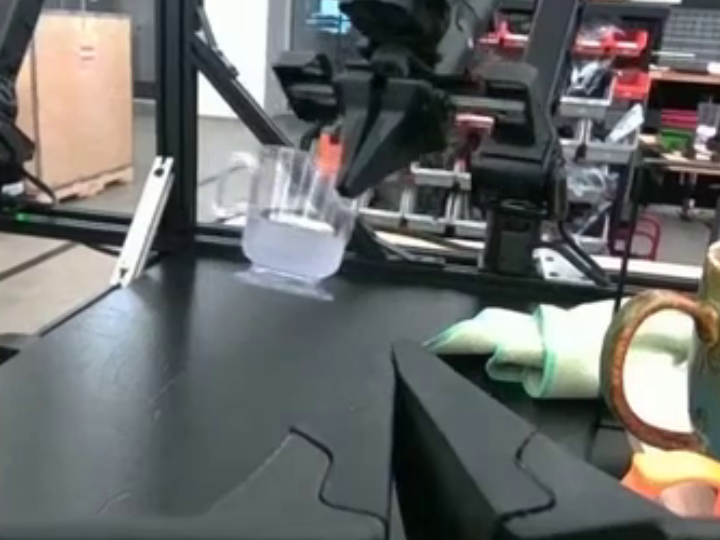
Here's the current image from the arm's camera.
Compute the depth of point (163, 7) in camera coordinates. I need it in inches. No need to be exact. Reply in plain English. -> The range from the camera to point (163, 7) is 27 in.
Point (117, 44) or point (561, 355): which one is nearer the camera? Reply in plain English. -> Between point (561, 355) and point (117, 44), the nearer to the camera turns out to be point (561, 355).
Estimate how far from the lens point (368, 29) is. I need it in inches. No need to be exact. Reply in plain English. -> Point (368, 29) sits 18 in from the camera.
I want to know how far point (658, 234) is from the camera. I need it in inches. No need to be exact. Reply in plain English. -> In this image, the depth of point (658, 234) is roughly 123 in.
